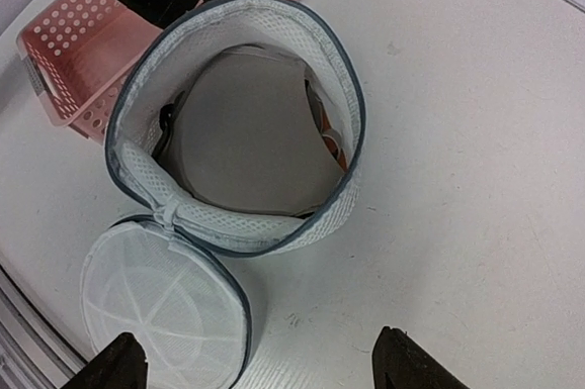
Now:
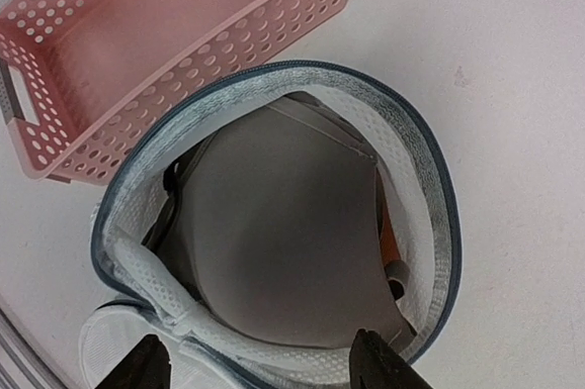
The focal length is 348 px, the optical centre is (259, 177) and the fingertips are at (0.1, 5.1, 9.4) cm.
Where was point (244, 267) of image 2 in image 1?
[220, 158]
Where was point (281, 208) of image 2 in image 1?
[245, 113]
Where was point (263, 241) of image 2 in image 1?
[234, 137]
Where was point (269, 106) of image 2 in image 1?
[232, 52]
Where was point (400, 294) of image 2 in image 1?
[337, 153]
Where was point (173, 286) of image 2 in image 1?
[165, 176]
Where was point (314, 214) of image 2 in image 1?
[269, 112]
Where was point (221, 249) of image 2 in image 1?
[203, 148]
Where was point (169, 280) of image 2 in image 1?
[162, 172]
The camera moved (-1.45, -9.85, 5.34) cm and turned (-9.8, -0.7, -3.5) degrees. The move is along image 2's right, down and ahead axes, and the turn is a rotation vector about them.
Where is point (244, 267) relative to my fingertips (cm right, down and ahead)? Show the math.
Same point in image 1: (220, 158)
Lens distortion: small
Corrected for the turn = (220, 158) rotated by (9.8, 0.7, 3.5) degrees = (226, 95)
Shift in y = 95 - 267 = -172 px
Pixels from centre = 95 - 177 = -82 px
Depth = (focal length * move down - pixels from centre * move ahead) / shift = (348 * (-9.85) - (-82) * 5.34) / (-172) = (-3427.8 - (-437.88)) / (-172) = -2989.92 / (-172) = 17.4 cm
Right of the camera = (x - centre x) * depth / focal length = (244 - 259) * 17.4 / 348 = -0.8 cm
Down from the camera = (y - centre y) * depth / focal length = (267 - 177) * 17.4 / 348 = 4.5 cm
Offset = (right, down, depth) - fingertips = (-0.8, 4.5, 17.4) - (0.1, 5.1, 9.4) = (-0.9, -0.6, 8.0) cm
Between the fingers? no
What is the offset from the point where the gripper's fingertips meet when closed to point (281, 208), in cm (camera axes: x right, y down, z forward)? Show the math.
Same point in image 1: (245, 113)
Lens distortion: small
Corrected for the turn = (245, 113) rotated by (9.8, 0.7, 3.5) degrees = (255, 48)
Shift in y = 48 - 208 = -160 px
Pixels from centre = 48 - 177 = -129 px
Depth = (focal length * move down - pixels from centre * move ahead) / shift = (348 * (-9.85) - (-129) * 5.34) / (-160) = (-3427.8 - (-688.86)) / (-160) = -2738.94 / (-160) = 17.1 cm
Right of the camera = (x - centre x) * depth / focal length = (281 - 259) * 17.1 / 348 = 1.1 cm
Down from the camera = (y - centre y) * depth / focal length = (208 - 177) * 17.1 / 348 = 1.5 cm
Offset = (right, down, depth) - fingertips = (1.1, 1.5, 17.1) - (0.1, 5.1, 9.4) = (1.0, -3.6, 7.7) cm
Between the fingers? no
